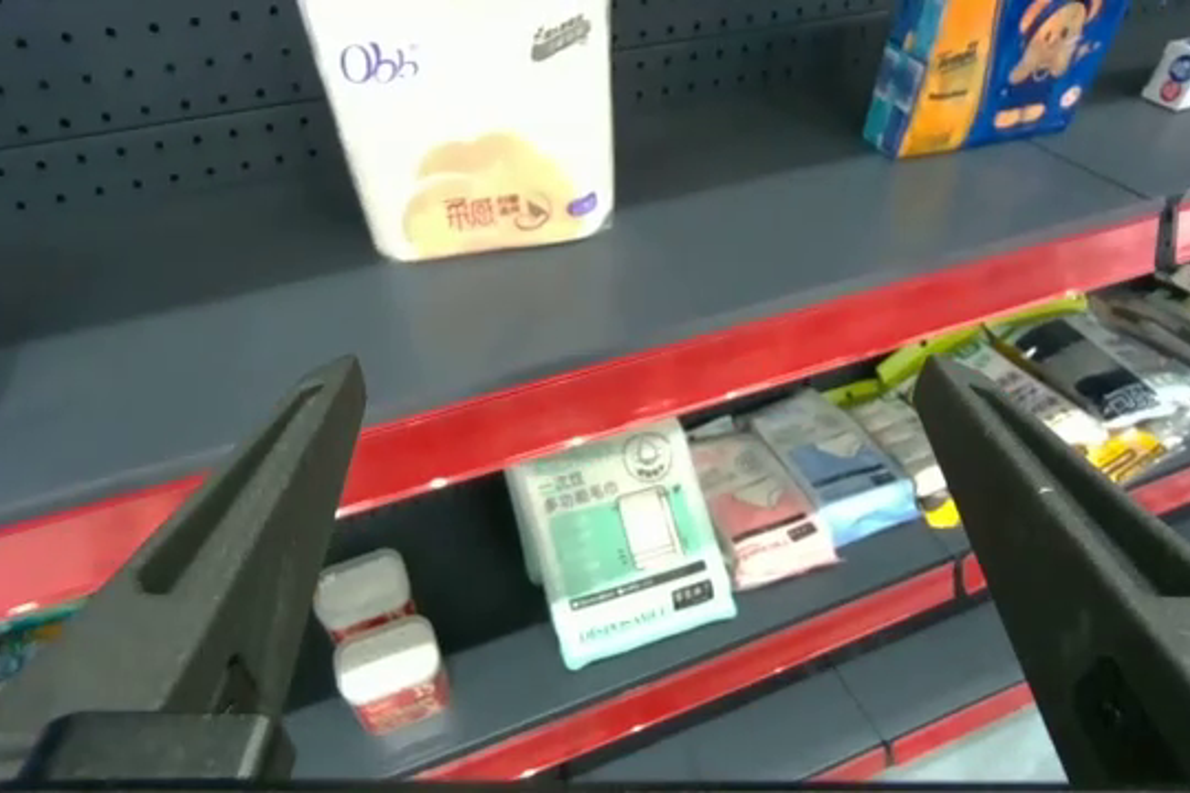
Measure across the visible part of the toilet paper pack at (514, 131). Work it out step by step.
Actual size: about 15.4 cm
Endpoints: (338, 131), (613, 131)
Size in pixels = 613 - 338 = 275 px
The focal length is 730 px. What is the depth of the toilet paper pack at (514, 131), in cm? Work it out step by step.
Distance = focal length * actual size / size in pixels = 730 * 15.4 / 275 = 40.9 cm
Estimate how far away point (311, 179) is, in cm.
55.3
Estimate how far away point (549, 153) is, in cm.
41.3
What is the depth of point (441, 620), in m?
0.74
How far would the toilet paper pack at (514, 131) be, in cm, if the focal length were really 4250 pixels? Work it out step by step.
Distance = focal length * actual size / size in pixels = 4250 * 15.4 / 275 = 238.0 cm
